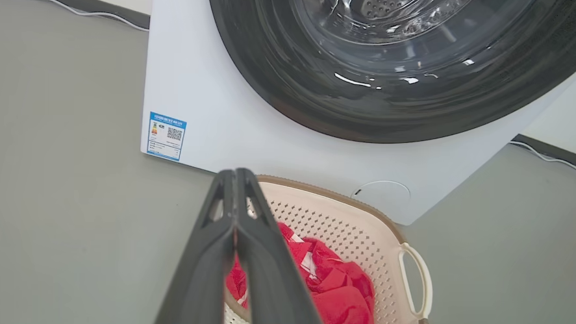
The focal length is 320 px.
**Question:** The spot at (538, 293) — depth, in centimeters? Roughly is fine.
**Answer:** Depth: 91 cm.

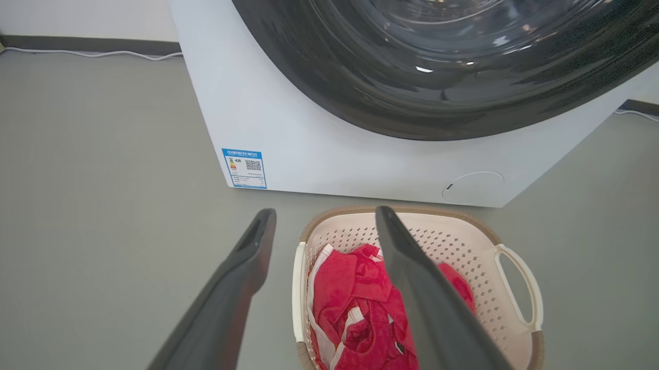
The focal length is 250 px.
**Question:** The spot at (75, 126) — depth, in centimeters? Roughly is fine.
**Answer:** Depth: 67 cm.

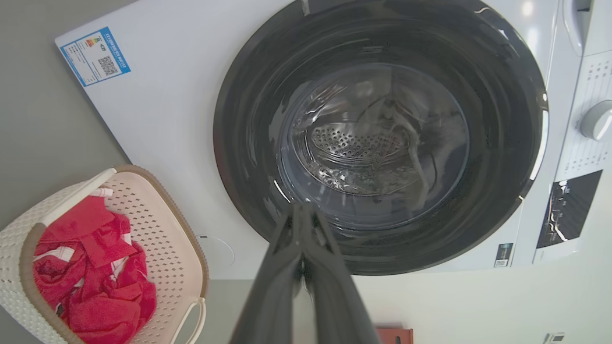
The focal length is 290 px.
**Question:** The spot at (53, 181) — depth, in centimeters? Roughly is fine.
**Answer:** Depth: 49 cm.

